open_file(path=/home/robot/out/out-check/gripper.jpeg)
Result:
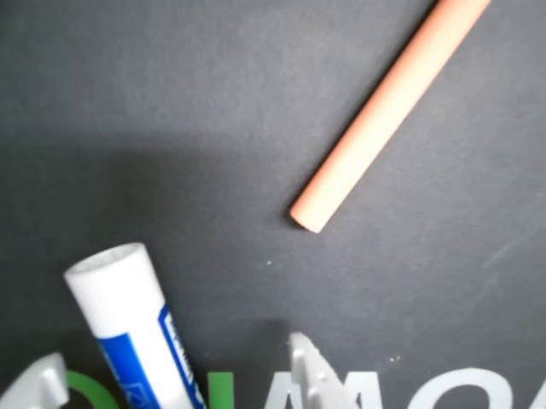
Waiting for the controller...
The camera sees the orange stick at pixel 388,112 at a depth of 7cm.
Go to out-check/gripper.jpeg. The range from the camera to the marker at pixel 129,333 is 7cm.
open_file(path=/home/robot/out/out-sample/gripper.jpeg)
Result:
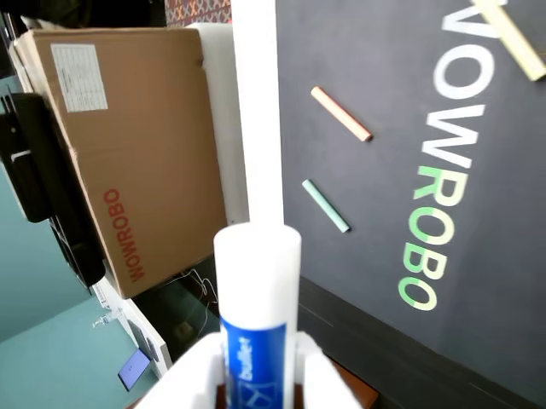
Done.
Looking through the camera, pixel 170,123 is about 46cm away.
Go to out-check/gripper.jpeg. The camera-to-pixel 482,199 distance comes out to 8cm.
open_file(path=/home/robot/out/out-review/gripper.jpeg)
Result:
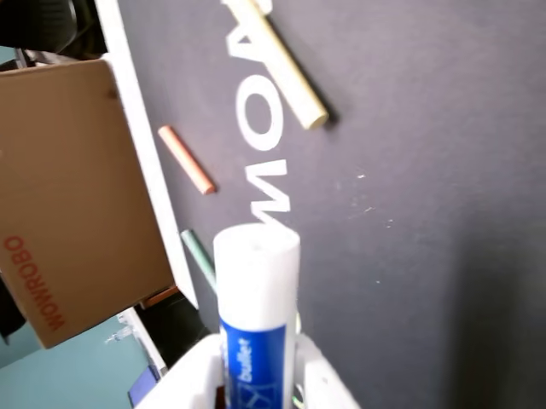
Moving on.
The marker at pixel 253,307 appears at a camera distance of 8cm.
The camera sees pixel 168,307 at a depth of 253cm.
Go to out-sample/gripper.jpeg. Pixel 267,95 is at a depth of 37cm.
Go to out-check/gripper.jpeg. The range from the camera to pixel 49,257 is 8cm.
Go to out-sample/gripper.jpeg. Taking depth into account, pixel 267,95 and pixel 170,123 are 18cm apart.
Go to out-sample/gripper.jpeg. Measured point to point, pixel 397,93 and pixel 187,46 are 33cm apart.
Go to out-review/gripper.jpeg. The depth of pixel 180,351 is 217cm.
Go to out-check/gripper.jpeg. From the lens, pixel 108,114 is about 7cm away.
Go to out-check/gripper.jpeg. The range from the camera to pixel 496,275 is 9cm.
